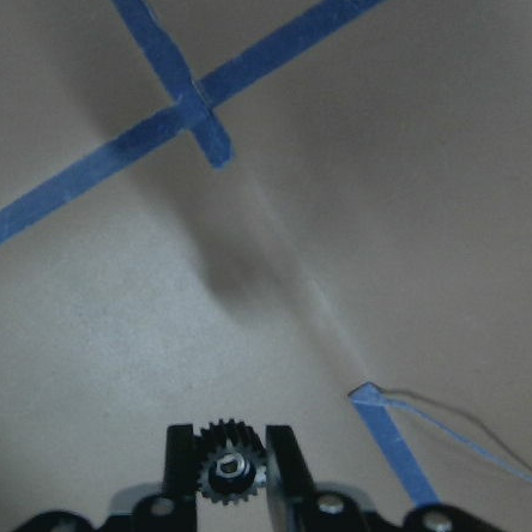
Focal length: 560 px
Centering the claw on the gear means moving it 0.0 cm to the right and 0.5 cm up.
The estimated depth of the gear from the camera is 15.5 cm.
